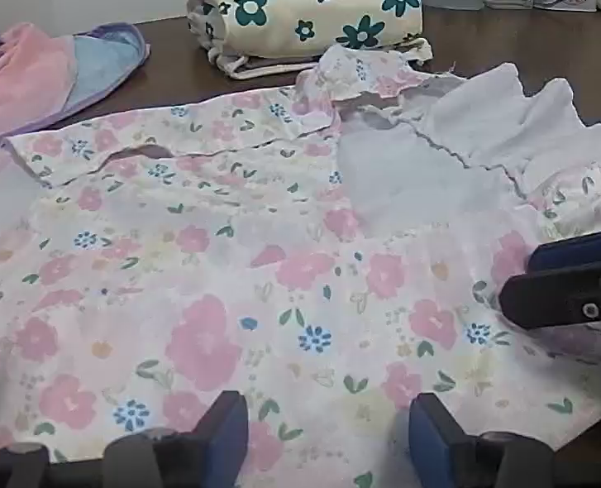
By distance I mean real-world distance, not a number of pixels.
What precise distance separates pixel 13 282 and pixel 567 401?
20.2 centimetres

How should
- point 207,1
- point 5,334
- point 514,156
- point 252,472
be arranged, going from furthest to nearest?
point 207,1, point 514,156, point 5,334, point 252,472

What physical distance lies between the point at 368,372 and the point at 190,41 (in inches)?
16.08

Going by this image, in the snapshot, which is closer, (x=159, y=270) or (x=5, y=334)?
(x=5, y=334)

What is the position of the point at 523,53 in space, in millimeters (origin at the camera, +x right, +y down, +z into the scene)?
(188, -164, 481)

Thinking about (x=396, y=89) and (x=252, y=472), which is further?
(x=396, y=89)

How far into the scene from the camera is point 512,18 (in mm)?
597

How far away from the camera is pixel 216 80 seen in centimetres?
41.5

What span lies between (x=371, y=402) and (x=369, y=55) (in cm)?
26.9

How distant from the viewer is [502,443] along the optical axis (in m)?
0.099

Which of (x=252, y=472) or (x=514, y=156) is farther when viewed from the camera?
(x=514, y=156)

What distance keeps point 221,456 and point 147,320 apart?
90 mm

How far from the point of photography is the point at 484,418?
0.163 m

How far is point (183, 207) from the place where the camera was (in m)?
0.256

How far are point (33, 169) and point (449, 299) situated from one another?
0.707 feet

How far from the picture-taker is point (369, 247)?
0.216 m

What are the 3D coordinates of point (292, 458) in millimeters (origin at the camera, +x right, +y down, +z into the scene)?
(-3, 56, 155)

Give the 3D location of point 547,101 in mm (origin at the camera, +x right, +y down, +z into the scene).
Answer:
(140, -82, 324)

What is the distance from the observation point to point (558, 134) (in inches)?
12.05

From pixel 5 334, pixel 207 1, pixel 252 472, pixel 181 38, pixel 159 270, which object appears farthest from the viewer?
pixel 181 38

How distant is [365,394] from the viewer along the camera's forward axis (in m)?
0.171

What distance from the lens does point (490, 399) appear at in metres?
0.168

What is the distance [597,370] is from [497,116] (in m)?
0.185
